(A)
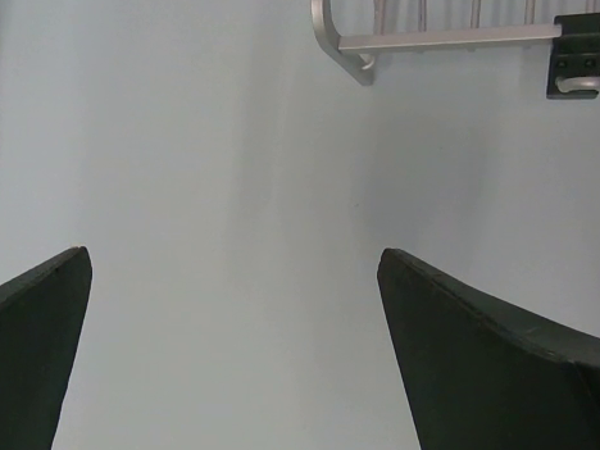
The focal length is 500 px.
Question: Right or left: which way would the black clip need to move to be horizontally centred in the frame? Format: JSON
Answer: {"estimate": "left"}

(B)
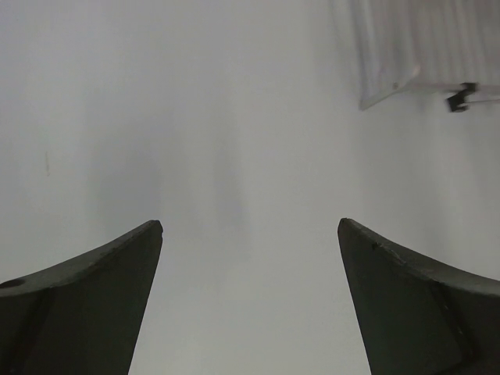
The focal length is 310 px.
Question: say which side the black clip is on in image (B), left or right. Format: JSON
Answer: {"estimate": "right"}

